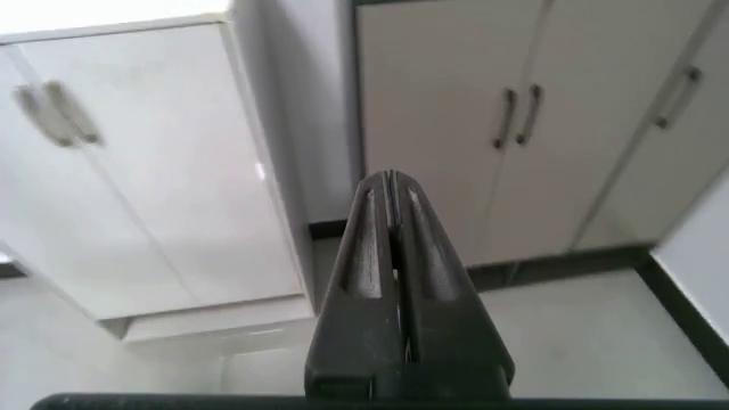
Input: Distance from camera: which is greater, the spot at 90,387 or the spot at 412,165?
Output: spot at 90,387
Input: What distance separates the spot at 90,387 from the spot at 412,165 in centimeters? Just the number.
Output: 93.4
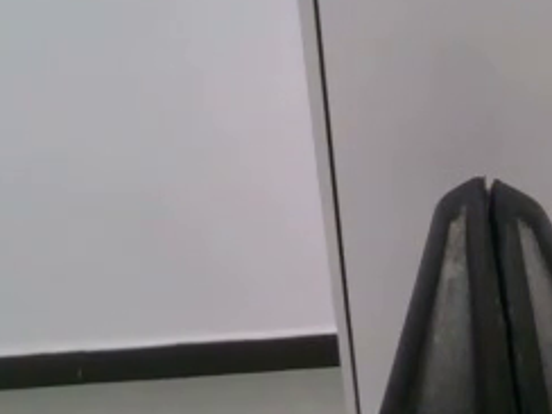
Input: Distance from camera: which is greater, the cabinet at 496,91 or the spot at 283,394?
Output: spot at 283,394
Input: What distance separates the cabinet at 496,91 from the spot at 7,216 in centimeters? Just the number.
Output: 64.2
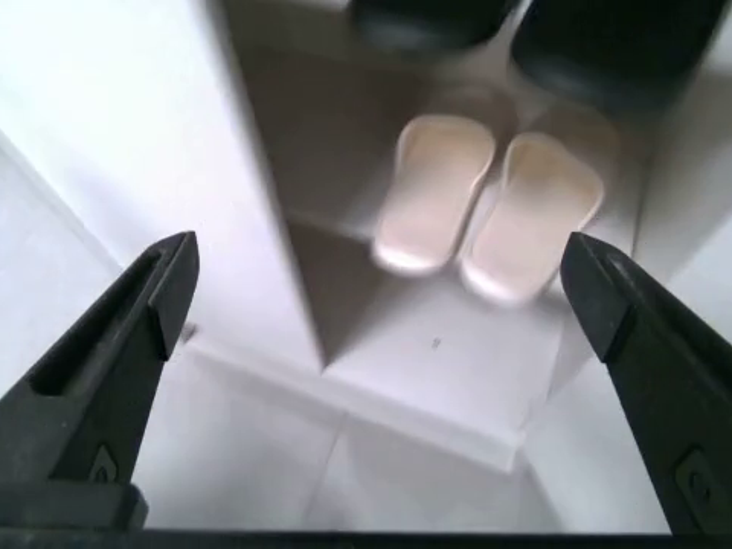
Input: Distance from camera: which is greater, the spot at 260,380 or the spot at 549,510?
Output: spot at 260,380
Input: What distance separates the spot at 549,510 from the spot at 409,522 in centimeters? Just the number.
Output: 17.9
